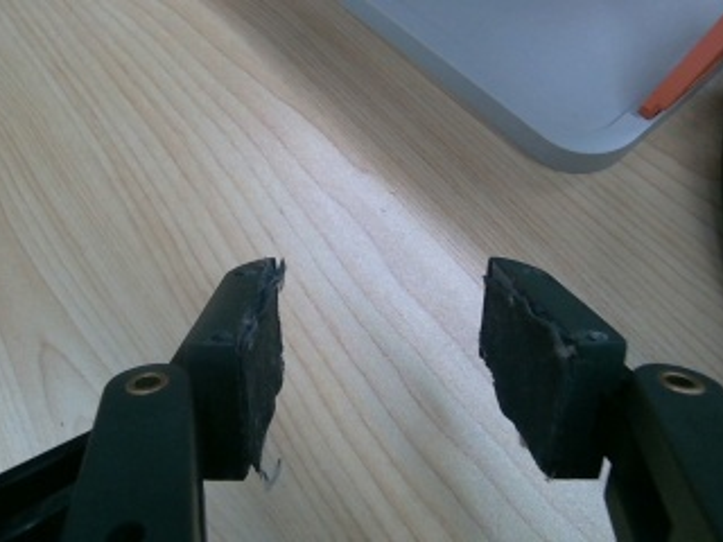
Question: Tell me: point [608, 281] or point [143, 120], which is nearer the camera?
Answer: point [608, 281]

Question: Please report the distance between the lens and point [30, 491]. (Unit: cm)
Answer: 6.1

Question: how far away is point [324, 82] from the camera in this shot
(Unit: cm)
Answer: 19.9

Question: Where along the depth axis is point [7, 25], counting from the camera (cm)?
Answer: 22.4

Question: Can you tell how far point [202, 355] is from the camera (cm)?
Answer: 7.2

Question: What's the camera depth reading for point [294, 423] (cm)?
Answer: 15.2

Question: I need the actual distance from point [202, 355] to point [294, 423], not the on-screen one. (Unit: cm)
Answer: 8.8

